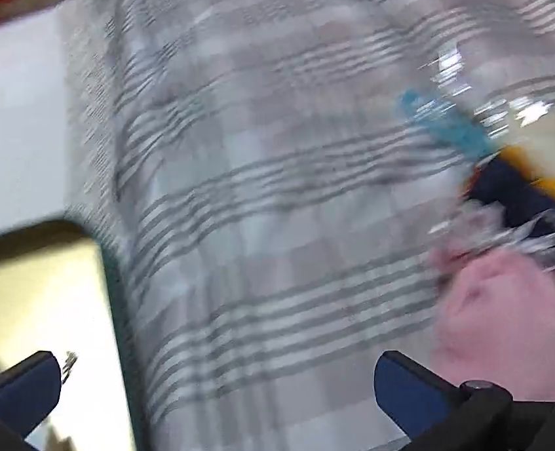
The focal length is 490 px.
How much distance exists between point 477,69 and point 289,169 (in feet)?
0.543

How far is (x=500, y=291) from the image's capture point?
0.654 feet

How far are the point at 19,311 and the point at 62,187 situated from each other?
0.445ft

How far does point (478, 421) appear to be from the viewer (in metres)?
0.077

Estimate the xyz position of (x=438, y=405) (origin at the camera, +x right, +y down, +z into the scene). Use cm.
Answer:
(3.5, 3.8, 9.7)

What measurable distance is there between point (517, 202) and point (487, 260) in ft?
0.170

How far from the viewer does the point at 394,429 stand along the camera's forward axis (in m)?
0.219

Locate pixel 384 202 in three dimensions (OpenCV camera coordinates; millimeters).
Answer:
(65, -14, 292)

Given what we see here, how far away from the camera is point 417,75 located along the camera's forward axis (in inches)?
13.42

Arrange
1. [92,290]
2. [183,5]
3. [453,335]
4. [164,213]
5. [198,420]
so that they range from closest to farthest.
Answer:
[453,335], [198,420], [164,213], [92,290], [183,5]

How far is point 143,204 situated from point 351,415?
0.661 feet

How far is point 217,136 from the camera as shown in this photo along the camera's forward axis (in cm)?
33.0

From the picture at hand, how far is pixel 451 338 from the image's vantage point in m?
0.197

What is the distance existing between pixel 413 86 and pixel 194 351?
9.25 inches

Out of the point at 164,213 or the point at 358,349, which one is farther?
the point at 164,213

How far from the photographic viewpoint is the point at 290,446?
221 mm

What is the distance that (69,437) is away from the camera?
0.291 m

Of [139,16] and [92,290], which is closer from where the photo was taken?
[92,290]

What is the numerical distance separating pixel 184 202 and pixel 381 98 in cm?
15.5

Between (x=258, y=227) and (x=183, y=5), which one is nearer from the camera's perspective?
(x=258, y=227)

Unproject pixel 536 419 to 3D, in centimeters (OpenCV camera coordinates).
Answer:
(5.2, 3.7, 8.2)

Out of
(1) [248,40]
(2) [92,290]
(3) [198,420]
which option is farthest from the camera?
(1) [248,40]

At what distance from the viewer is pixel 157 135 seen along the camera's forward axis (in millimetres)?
353
